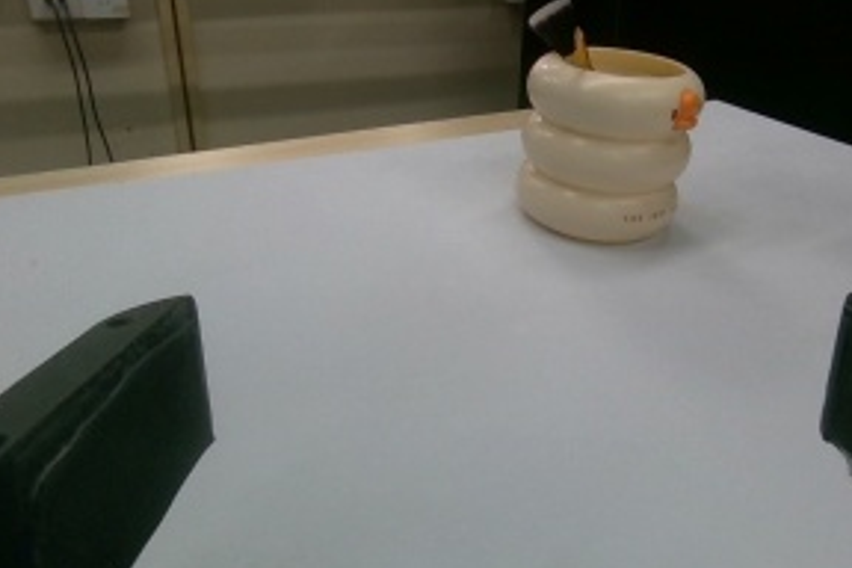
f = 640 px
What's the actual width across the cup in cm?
About 9.6 cm.

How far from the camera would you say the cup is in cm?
About 35.5 cm.

